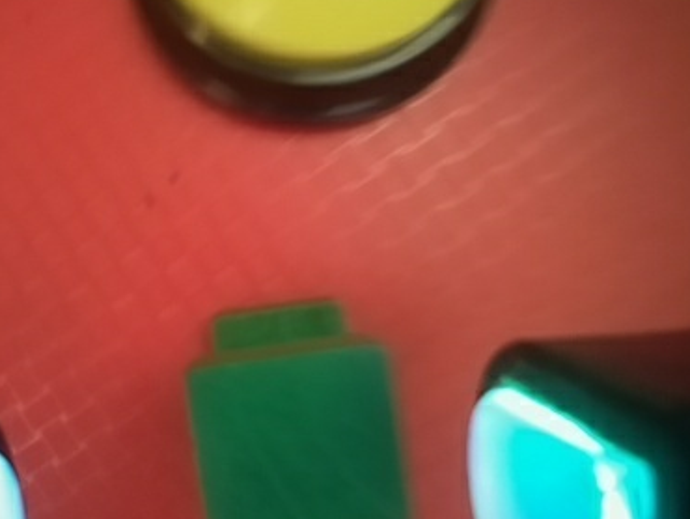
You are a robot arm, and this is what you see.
The block at <297, 443> sits 3 inches from the camera.
Looking through the camera, the spot at <49, 292> is about 5 inches away.
The photo places the spot at <211, 277> at a depth of 6 inches.
The depth at the spot at <133, 23> is 5 inches.
The distance between the camera and the spot at <176, 417> comes out to 5 inches.
The depth at the spot at <476, 40> is 6 inches.
